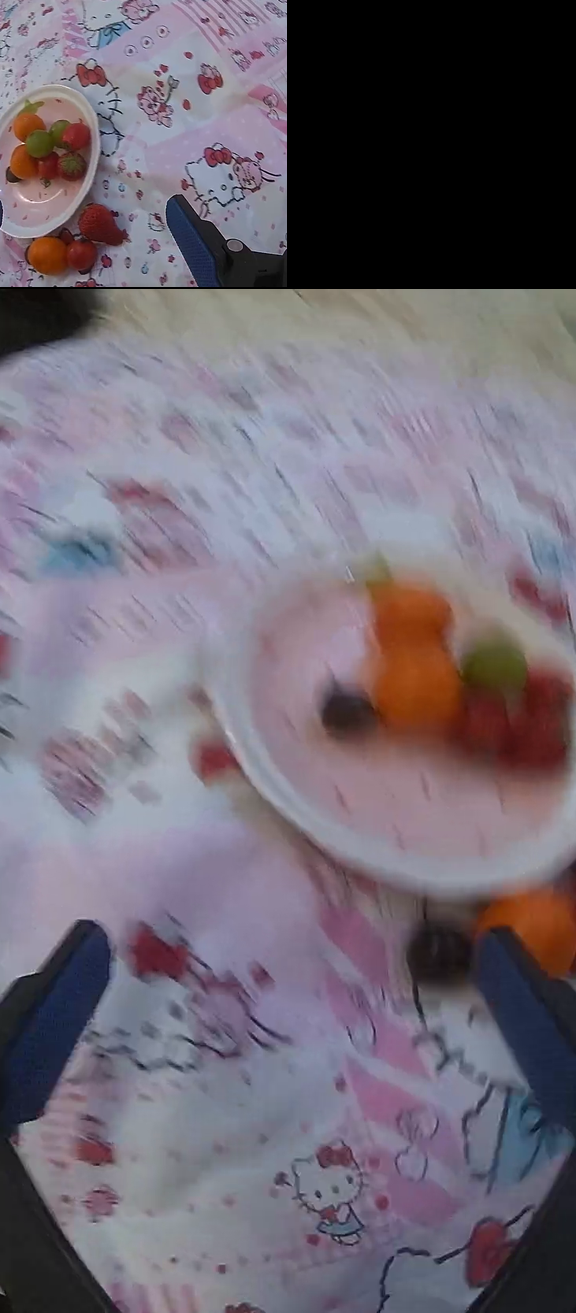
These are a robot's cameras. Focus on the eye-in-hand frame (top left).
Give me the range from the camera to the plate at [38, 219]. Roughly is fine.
10 in
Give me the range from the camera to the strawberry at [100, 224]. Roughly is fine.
8 in
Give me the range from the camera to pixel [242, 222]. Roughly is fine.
7 in
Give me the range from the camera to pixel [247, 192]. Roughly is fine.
7 in
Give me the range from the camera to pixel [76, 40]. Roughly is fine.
12 in
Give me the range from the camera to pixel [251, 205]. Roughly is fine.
7 in
